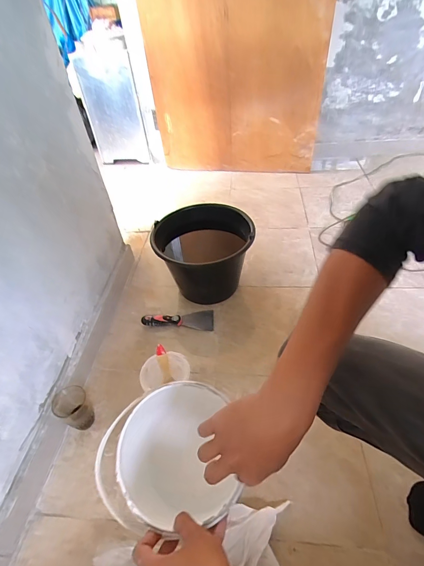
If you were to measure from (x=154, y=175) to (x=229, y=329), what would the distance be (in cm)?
106.8

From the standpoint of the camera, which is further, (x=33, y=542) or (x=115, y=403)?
(x=115, y=403)

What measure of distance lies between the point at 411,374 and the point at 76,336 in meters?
0.666

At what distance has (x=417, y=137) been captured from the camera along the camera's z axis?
132.4 cm

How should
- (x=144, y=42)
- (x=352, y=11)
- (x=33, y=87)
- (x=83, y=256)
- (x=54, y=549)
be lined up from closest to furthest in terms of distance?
(x=54, y=549) < (x=33, y=87) < (x=83, y=256) < (x=352, y=11) < (x=144, y=42)

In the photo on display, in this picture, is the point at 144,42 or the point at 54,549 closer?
the point at 54,549

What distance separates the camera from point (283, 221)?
1.126m

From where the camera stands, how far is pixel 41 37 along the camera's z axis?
1.982ft

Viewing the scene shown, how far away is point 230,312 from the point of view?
2.829 ft

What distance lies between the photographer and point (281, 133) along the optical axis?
1.269 metres

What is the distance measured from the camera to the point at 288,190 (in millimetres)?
1269

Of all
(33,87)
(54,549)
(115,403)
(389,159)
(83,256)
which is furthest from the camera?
(389,159)

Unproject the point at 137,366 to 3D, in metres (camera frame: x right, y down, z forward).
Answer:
(-0.182, 0.206, 0.761)

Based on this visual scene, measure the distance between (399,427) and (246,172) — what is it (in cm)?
119.8

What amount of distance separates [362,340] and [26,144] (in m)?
0.660

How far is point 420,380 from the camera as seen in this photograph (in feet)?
1.272

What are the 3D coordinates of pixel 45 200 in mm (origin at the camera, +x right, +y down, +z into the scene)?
(-339, -169, 633)

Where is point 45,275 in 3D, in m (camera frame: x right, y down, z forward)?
(-0.336, -0.015, 0.628)

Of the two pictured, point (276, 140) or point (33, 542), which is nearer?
point (33, 542)

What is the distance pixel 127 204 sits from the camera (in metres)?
1.683

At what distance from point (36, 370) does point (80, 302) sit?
202 millimetres

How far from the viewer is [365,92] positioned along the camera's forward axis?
1240 mm

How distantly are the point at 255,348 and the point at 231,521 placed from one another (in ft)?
1.194
